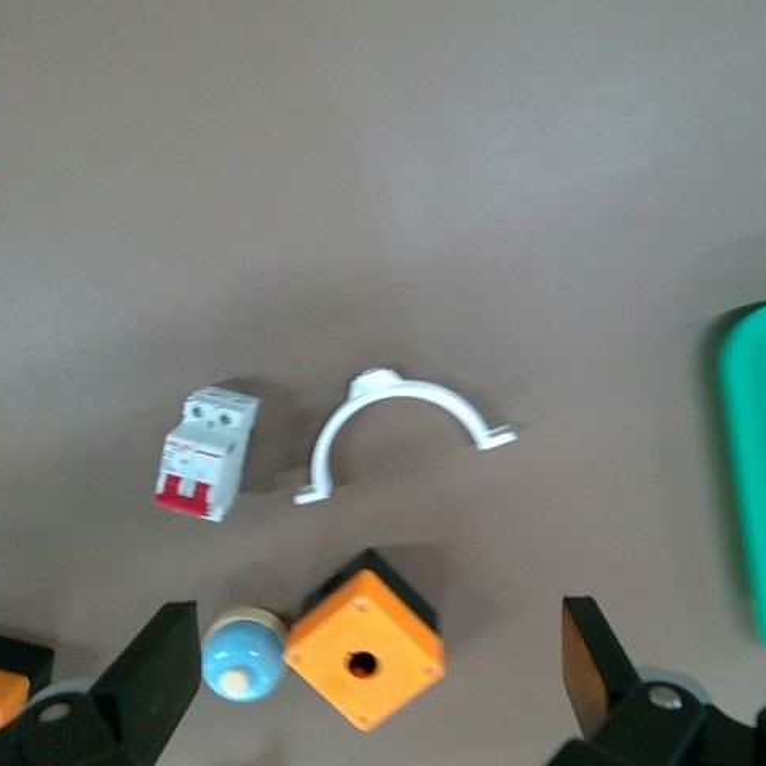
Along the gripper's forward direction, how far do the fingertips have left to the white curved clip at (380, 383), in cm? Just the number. 24.7
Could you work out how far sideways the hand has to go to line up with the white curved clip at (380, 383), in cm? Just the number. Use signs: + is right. -1.4
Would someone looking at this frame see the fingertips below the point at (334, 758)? no
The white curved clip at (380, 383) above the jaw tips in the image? yes
